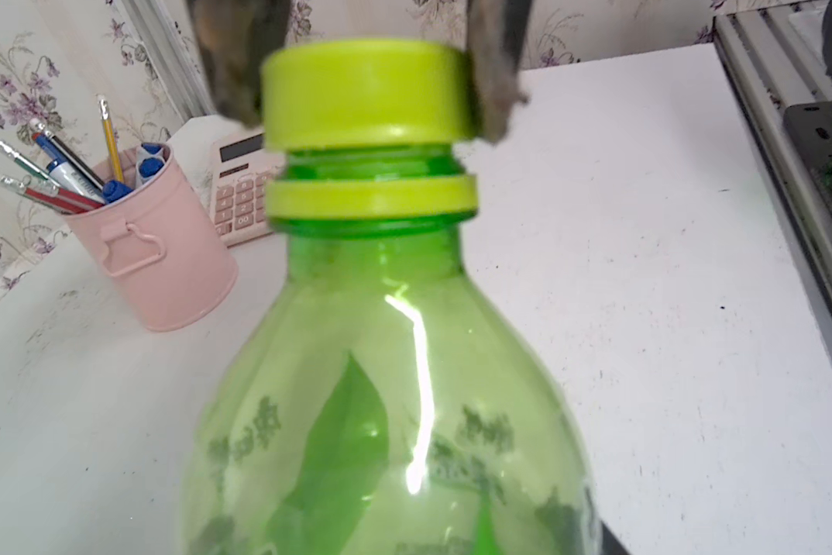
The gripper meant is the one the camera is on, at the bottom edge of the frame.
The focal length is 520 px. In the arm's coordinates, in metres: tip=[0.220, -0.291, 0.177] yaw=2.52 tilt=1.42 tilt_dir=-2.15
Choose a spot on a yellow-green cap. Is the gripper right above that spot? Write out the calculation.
Yellow-green cap: at (363, 95)
Spot straight below the gripper: (406, 536)
Offset right in the picture: about 0.013 m, after correcting for the viewing angle (in raw pixels, the point is left of the landing spot)
Offset up in the picture: about 0.017 m
Picture right, in the arm's axes = (cos(yaw), sin(yaw)) = (cos(2.52), sin(2.52)) = (-0.813, 0.582)
Picture up, in the arm's axes = (-sin(yaw), cos(yaw)) = (-0.582, -0.813)
Move = offset right * picture right + offset up * picture up = 0.013 * (-0.813, 0.582) + 0.017 * (-0.582, -0.813) = (-0.020, -0.006) m
Goal = tip + move = (0.220, -0.291) + (-0.020, -0.006) = (0.200, -0.297) m
Length of the move = sqrt((-0.020)^2 + (-0.006)^2) = 0.021 m
Lined up (within 0.02 m)? 0.021 >= 0.02, so no
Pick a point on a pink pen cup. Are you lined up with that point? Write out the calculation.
Pink pen cup: at (154, 240)
Spot straight below the gripper: (406, 536)
Offset right in the picture: about -0.211 m
Offset up in the picture: about 0.266 m
Picture right, in the arm's axes = (cos(yaw), sin(yaw)) = (cos(2.52), sin(2.52)) = (-0.813, 0.582)
Picture up, in the arm's axes = (-sin(yaw), cos(yaw)) = (-0.582, -0.813)
Move = offset right * picture right + offset up * picture up = -0.211 * (-0.813, 0.582) + 0.266 * (-0.582, -0.813) = (0.017, -0.339) m
Goal = tip + move = (0.220, -0.291) + (0.017, -0.339) = (0.237, -0.630) m
Length of the move = sqrt(0.017^2 + (-0.339)^2) = 0.339 m
Lined up (within 0.02 m)? 0.339 >= 0.02, so no
